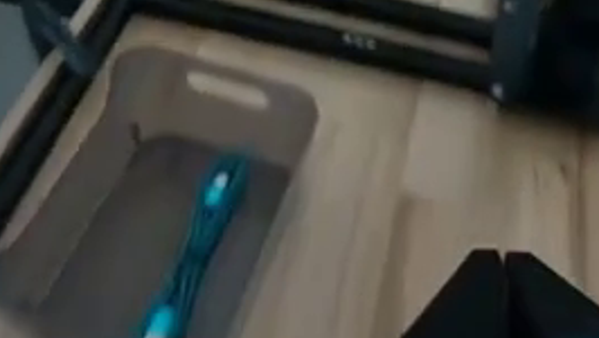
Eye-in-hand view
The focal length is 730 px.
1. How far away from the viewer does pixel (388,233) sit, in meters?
About 0.53 m
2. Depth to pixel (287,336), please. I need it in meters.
About 0.48 m
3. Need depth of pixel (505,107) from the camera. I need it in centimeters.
About 60 cm
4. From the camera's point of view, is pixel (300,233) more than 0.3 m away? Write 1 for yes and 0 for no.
1
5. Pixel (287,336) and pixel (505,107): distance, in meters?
About 0.27 m
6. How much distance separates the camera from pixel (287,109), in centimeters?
About 55 cm
